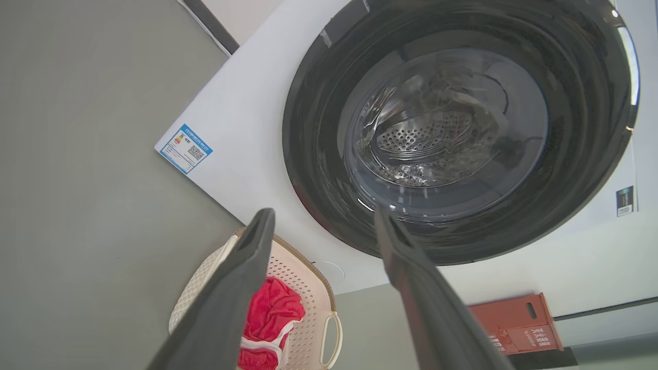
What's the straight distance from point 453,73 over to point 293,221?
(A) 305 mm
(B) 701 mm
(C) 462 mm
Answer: C
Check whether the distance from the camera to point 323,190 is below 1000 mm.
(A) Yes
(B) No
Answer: A
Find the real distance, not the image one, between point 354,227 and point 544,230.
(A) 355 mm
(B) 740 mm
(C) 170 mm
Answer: A
